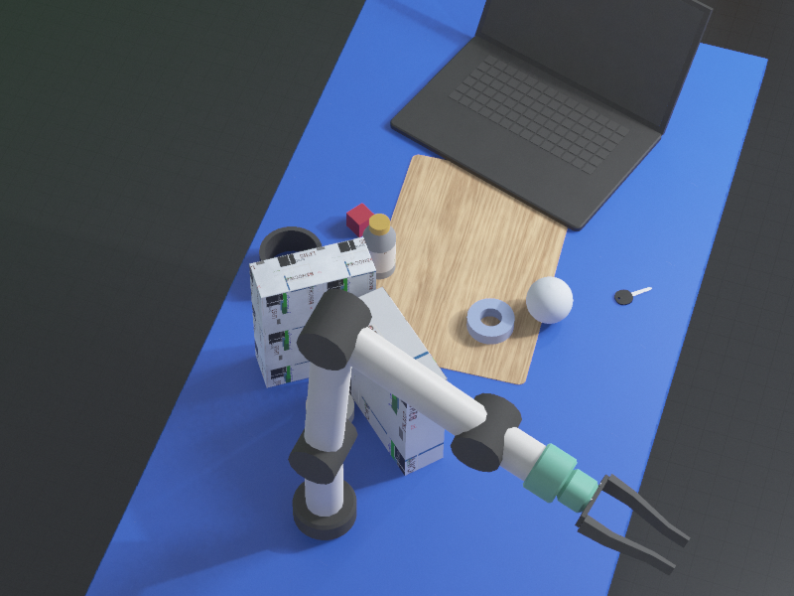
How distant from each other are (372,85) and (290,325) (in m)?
0.59

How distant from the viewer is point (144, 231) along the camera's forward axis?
4.27m

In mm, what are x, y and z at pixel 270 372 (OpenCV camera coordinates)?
(-175, 102, 2896)

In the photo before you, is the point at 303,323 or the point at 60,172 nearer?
the point at 303,323

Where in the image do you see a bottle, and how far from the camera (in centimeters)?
(381, 244), 298.2 centimeters

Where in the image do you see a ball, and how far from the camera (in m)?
(549, 300), 2.948 m

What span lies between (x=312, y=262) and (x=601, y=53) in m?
0.69

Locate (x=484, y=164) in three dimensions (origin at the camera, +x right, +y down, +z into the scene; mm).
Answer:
(133, -202, 3163)

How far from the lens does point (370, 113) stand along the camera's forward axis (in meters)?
3.24

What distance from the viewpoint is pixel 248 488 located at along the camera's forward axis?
282.8cm

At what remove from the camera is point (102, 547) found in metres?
3.82

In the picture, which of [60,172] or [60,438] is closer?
[60,438]

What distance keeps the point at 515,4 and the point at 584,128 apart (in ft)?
0.76

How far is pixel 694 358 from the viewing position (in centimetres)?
409.6

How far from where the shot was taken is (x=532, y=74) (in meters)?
3.27

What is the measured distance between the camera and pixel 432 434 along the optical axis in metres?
2.80

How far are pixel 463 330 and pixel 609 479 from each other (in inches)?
19.72

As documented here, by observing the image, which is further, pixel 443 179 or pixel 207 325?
pixel 207 325

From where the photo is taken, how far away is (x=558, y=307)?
9.681 ft
